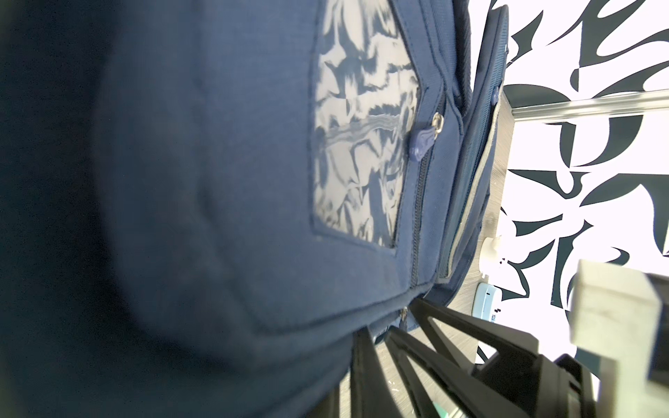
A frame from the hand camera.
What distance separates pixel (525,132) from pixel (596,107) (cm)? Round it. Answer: 15cm
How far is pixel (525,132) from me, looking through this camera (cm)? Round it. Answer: 69cm
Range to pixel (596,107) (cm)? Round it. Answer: 58cm
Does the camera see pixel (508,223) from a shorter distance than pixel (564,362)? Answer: Nope
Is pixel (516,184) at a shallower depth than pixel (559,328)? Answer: Nope
